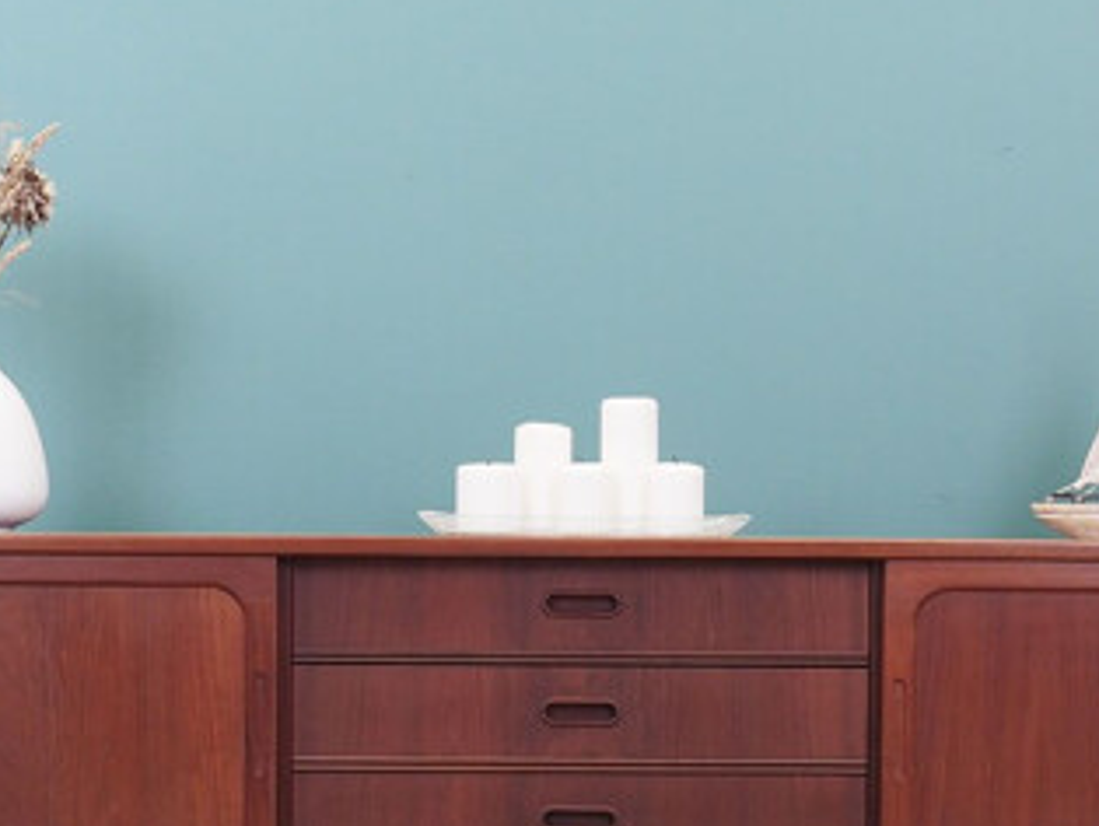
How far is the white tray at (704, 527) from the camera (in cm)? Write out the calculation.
Opposite edges: (420, 523), (750, 525)
Real size ≈ 36.4 cm
Apparent size = √((750 - 420)² + (525 - 523)²) = 330 px
Focal length ≈ 2770 px
Distance = focal length · real size / apparent size = 2770 · 36.4 / 330 = 305.5 cm
